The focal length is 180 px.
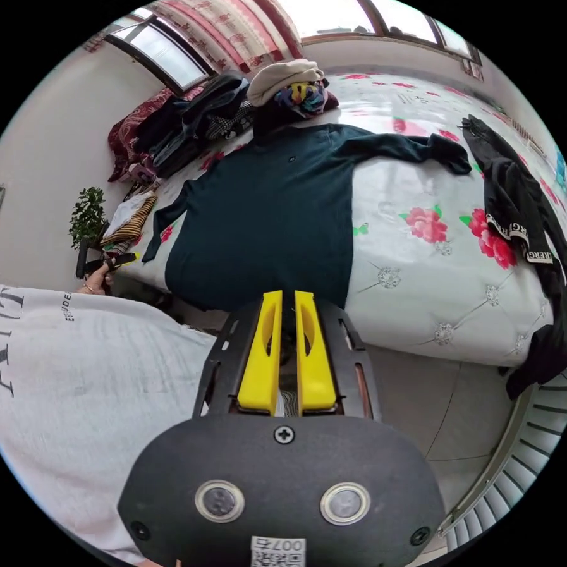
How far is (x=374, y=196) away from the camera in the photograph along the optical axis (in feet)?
1.026

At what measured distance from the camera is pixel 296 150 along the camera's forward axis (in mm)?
446

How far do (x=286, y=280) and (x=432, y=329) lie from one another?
0.826 feet

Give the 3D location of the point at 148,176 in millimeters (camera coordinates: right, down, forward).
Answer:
(-1111, -923, 1082)

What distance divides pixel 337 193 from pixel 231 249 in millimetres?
258

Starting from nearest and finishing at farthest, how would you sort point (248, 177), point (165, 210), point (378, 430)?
point (378, 430)
point (248, 177)
point (165, 210)

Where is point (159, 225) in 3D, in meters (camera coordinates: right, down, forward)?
(-0.501, -0.244, 0.602)

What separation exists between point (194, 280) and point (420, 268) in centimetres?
47.8

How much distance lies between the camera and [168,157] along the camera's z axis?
79.9cm

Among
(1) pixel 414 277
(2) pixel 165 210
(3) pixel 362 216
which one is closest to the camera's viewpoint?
(1) pixel 414 277

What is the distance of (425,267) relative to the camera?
0.233m

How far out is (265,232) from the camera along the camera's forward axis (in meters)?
0.364

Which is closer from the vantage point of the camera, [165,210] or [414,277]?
[414,277]

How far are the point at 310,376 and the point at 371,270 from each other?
0.801ft

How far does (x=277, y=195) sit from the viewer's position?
394mm

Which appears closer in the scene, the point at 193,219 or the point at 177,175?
the point at 193,219

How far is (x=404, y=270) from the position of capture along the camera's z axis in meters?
0.244

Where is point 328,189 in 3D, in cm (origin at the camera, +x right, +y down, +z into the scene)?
(9.6, -20.1, 34.7)

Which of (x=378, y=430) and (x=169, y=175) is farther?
(x=169, y=175)

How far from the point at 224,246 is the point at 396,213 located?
370mm

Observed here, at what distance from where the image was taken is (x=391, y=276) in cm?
24.9

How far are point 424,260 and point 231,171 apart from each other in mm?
605

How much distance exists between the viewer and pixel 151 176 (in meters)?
1.080
